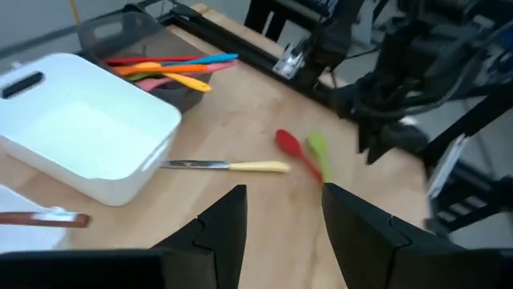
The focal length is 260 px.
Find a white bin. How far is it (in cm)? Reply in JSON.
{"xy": [88, 128], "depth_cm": 38.2}
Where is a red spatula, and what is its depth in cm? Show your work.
Pixel: (289, 145)
Opposite edges: (276, 131), (322, 178)
Size in the image = √((322 - 276)² + (178 - 131)²) = 66 px
True size ≈ 12.3 cm
Distance = focal length × true size / size in the image = 260 × 12.3 / 66 = 48.5 cm
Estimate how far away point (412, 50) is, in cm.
31.2
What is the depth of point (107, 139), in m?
0.38
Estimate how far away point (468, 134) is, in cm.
56.4
